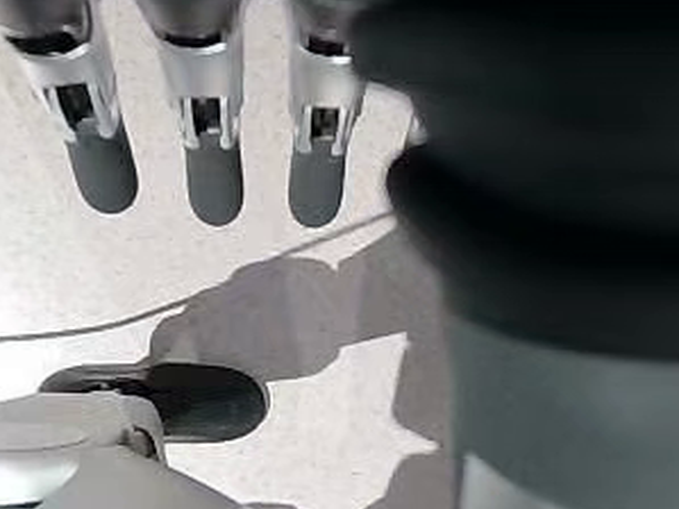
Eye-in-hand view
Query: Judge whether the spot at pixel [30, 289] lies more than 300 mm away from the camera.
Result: Yes
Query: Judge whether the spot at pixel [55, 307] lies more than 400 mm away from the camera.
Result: Yes
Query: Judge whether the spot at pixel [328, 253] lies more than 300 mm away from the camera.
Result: Yes
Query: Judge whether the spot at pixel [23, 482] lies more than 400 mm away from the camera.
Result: No
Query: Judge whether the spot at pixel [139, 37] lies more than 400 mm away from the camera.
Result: Yes
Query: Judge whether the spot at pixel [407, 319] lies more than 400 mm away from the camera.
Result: Yes
